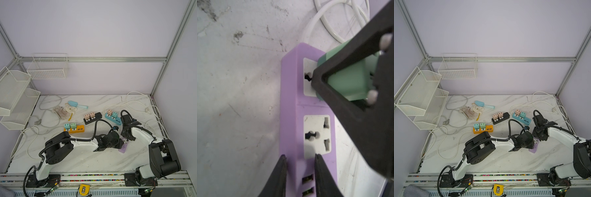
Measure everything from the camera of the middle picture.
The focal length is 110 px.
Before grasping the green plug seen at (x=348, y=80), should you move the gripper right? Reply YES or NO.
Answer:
YES
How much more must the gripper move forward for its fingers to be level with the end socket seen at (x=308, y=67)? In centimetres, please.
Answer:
Approximately 4.5 centimetres
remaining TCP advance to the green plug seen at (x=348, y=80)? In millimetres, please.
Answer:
Approximately 13 millimetres
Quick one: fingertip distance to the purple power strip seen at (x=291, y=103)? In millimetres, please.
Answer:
Approximately 47 millimetres
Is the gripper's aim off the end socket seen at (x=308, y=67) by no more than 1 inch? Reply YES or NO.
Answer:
NO
